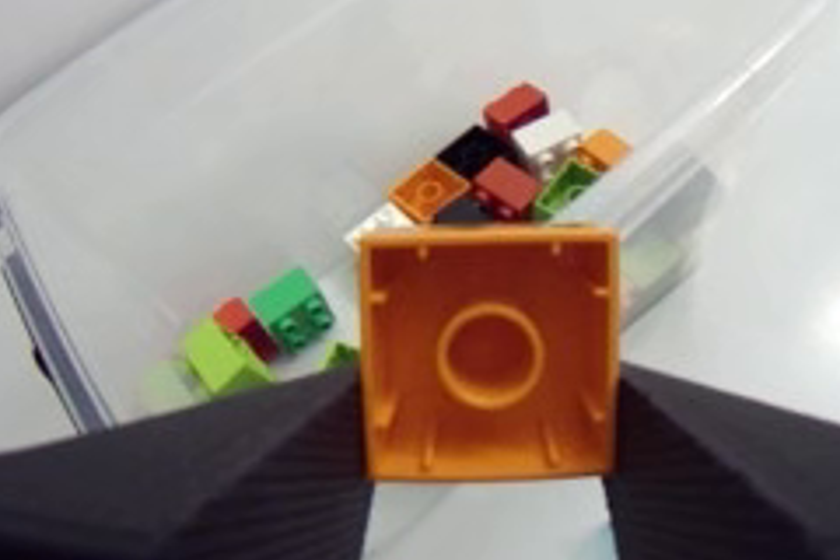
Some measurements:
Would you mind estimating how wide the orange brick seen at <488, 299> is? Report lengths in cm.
Probably around 3.2 cm.
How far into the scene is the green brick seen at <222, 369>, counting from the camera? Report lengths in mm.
I'd say 310 mm.
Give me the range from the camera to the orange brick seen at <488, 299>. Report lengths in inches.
4.0 in from the camera.
